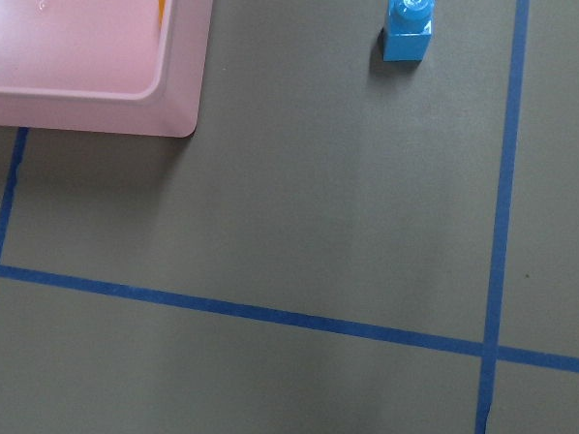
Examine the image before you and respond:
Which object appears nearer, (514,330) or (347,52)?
(514,330)

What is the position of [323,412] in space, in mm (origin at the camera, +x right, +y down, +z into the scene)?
(25, 141, 325)

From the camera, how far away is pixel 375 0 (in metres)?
0.369

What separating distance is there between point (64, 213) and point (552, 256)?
0.379 meters

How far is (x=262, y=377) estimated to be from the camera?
0.332m

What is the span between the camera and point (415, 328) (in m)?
0.328

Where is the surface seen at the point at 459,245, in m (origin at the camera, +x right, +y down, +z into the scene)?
(0.126, 0.021, 0.334)

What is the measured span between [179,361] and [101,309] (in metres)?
0.075

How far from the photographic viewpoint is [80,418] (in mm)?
339

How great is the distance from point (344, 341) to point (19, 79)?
1.153ft

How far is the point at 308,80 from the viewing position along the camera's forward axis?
0.364m

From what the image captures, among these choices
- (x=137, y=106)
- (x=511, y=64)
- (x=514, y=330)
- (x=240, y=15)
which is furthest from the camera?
(x=240, y=15)

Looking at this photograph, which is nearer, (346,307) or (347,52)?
(346,307)

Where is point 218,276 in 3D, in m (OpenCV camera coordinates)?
(-0.055, 0.046, 0.346)

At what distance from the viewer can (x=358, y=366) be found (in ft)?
1.074

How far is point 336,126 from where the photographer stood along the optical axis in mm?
356

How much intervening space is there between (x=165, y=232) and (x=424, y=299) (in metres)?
0.206

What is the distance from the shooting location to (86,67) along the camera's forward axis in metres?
0.382

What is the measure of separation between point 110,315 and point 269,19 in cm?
27.3

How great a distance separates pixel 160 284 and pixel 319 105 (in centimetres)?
19.0

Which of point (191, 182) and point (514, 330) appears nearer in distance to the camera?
point (514, 330)

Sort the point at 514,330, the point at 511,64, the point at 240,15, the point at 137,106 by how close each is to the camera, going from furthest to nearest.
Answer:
the point at 240,15
the point at 511,64
the point at 514,330
the point at 137,106

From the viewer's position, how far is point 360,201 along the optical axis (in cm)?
34.5
